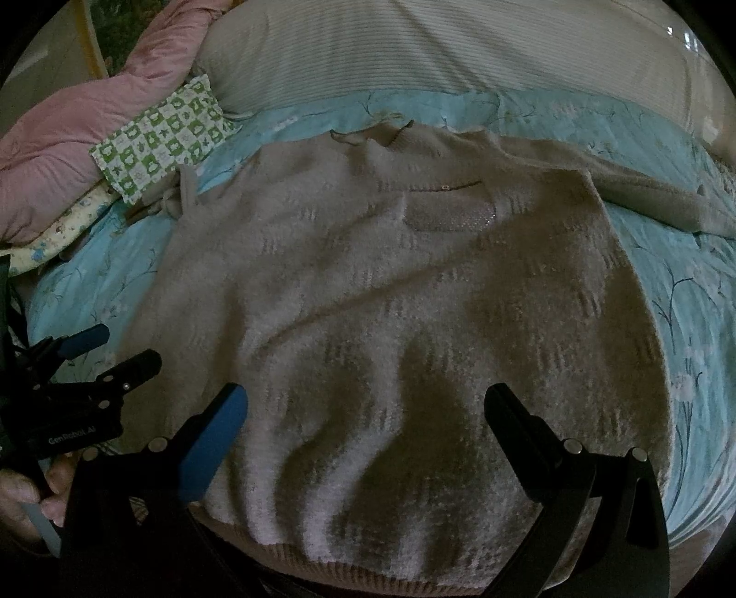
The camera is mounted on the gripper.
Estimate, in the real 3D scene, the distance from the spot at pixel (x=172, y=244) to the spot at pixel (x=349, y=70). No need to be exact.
That's roughly 509 mm.

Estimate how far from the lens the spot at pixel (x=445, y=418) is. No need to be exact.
It's roughly 131 mm from the lens.

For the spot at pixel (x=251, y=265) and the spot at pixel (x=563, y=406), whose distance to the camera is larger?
It would be the spot at pixel (x=251, y=265).

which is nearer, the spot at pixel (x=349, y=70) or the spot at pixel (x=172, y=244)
The spot at pixel (x=172, y=244) is in front.

